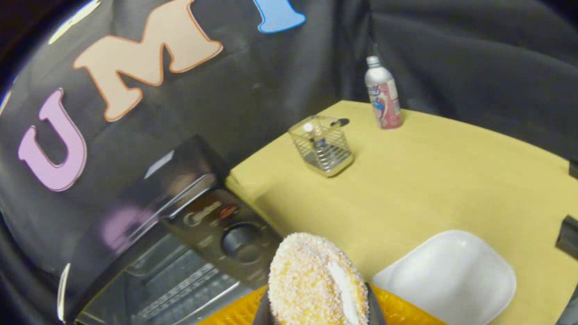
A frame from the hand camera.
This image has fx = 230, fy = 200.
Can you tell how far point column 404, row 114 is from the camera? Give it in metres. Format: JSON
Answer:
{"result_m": 0.525}
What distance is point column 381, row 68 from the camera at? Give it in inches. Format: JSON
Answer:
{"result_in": 16.9}
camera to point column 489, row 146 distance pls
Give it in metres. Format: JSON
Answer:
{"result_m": 0.318}
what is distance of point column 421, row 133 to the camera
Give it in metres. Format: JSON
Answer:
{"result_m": 0.430}
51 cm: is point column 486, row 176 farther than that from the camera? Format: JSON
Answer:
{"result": false}
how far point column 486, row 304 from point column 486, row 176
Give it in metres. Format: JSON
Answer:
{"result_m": 0.239}
